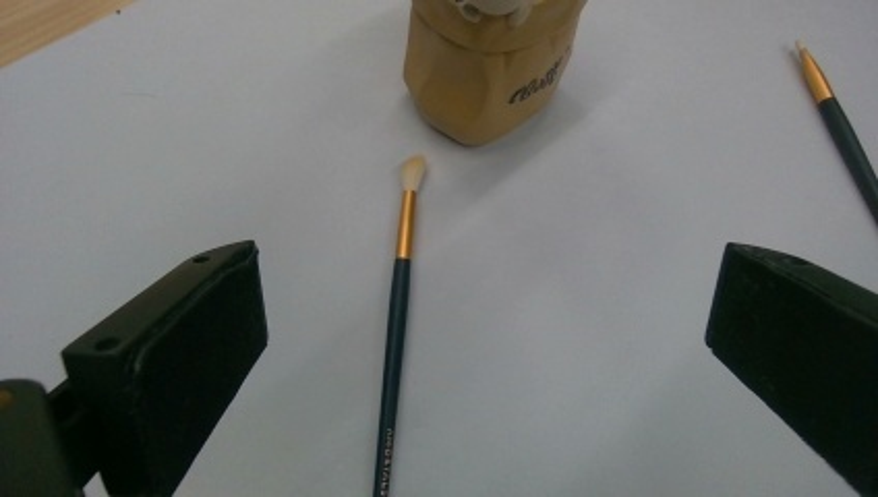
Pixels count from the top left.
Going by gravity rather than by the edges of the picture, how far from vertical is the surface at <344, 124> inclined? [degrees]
90
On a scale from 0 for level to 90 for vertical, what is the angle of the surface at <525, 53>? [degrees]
86
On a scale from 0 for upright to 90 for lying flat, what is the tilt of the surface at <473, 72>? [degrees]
8
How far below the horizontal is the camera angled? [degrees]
67
